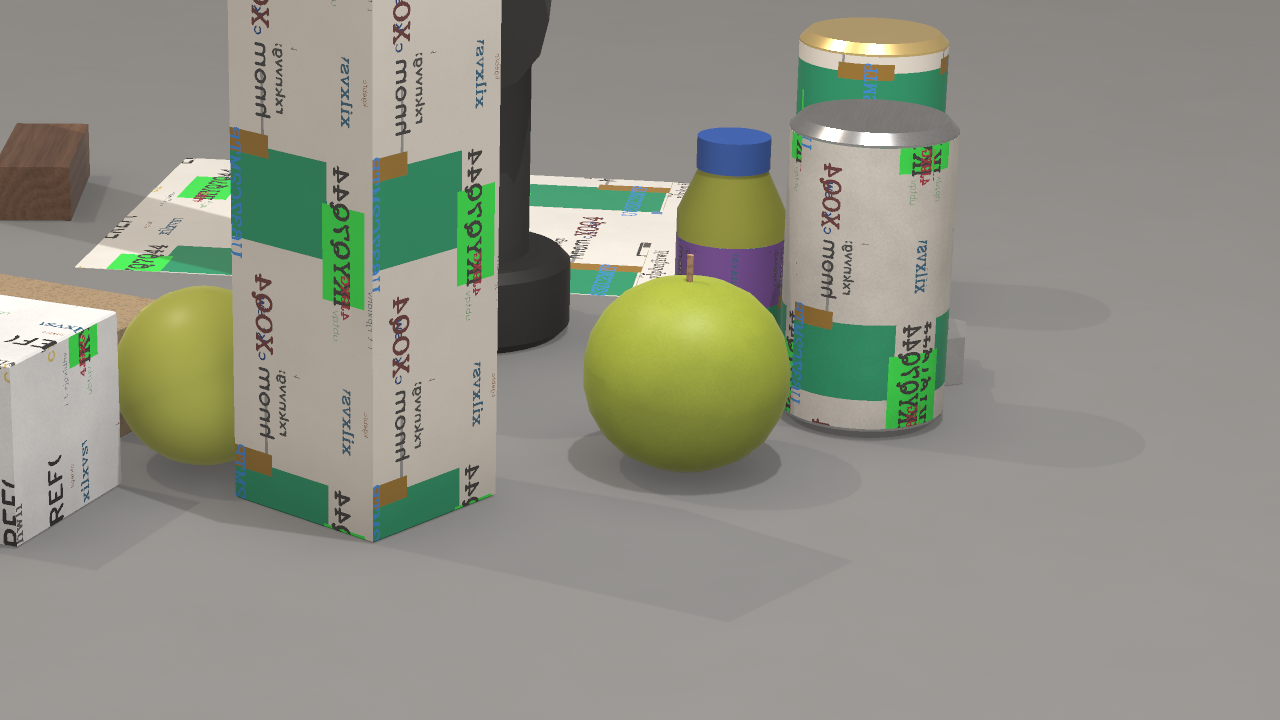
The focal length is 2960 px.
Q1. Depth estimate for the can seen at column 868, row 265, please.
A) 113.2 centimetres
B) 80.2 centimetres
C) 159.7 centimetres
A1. A

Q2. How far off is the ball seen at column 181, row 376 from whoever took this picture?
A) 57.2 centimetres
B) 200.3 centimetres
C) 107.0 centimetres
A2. C

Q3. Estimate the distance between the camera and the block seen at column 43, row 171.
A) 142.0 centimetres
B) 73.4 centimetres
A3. A

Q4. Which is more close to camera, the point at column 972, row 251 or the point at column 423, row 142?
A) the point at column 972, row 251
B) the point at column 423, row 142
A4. B

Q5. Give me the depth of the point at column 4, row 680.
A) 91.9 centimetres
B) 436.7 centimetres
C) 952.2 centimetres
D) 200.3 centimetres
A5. A

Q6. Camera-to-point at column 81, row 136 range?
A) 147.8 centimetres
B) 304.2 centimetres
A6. A

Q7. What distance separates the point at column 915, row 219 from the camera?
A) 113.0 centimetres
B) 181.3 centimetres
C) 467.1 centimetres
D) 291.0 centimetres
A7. A

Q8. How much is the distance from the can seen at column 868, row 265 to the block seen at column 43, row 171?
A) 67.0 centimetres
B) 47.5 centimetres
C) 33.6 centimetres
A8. B

